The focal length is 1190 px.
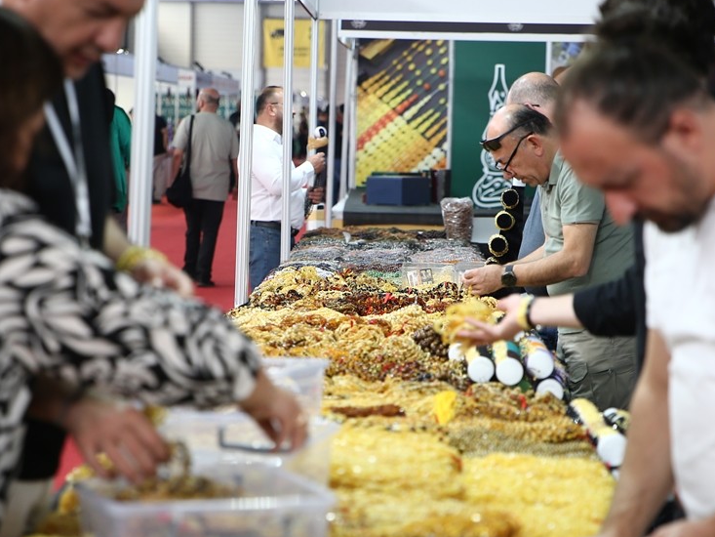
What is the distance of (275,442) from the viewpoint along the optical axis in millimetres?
1536

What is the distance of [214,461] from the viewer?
5.24 feet

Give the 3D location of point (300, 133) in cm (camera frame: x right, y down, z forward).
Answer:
(-76, -181, 1597)

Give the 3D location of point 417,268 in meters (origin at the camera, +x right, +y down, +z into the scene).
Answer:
(0.25, 0.00, 4.87)

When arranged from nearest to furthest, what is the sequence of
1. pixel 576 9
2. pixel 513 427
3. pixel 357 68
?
pixel 513 427
pixel 576 9
pixel 357 68

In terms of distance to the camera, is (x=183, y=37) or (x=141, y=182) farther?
(x=183, y=37)

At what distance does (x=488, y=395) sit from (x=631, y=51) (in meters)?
1.54

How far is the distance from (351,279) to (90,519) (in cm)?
359

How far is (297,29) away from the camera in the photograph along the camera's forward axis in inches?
796

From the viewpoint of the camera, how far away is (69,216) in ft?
5.10

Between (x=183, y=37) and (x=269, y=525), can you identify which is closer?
(x=269, y=525)

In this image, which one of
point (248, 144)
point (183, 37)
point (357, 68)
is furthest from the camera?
point (183, 37)

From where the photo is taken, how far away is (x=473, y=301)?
12.5 feet

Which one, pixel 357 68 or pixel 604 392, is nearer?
pixel 604 392

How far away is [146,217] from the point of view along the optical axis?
283 centimetres

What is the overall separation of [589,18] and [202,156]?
346cm

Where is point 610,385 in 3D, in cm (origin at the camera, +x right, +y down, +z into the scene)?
(72, 33, 341)

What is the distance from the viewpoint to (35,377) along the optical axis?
1.41 metres

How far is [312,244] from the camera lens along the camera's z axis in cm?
669

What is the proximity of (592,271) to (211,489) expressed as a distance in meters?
2.47

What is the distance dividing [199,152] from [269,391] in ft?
27.1

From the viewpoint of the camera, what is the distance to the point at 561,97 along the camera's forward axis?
1.50m

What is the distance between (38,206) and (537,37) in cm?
819
